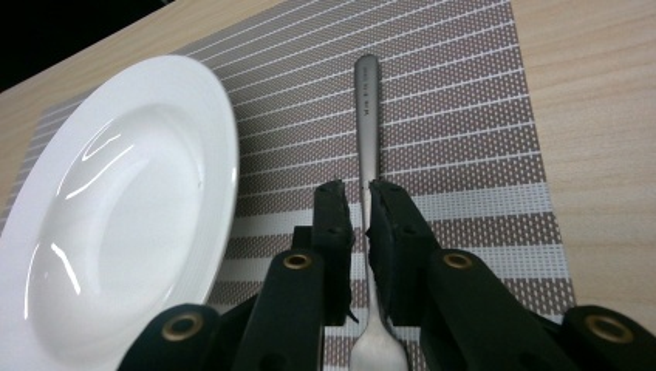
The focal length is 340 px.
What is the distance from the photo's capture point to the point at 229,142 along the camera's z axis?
15.4 cm

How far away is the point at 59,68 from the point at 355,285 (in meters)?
0.44

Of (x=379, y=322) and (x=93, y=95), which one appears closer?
(x=379, y=322)

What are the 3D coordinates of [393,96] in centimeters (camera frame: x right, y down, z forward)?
(3.2, -4.3, 16.4)

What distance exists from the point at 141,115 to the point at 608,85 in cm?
24.7

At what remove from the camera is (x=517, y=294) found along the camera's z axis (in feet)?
0.38

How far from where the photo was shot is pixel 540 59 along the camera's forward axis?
0.14 meters

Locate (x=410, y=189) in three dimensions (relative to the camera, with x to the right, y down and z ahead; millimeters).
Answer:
(36, 2, 144)

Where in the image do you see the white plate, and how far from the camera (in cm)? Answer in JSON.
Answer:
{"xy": [116, 209], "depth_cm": 22.9}

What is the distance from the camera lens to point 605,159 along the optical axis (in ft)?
0.38

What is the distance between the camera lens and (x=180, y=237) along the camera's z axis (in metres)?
0.19

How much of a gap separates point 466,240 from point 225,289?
0.12 meters

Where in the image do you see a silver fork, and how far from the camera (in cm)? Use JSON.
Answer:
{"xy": [367, 116], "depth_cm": 16.4}

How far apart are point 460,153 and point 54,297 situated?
252mm

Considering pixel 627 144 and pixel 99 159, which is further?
pixel 99 159

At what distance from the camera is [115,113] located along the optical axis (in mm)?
229

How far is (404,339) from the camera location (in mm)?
127

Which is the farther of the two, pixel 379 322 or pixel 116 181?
pixel 116 181

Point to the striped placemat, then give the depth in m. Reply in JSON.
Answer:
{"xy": [464, 116], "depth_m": 0.144}

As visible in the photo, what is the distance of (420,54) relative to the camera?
0.17m
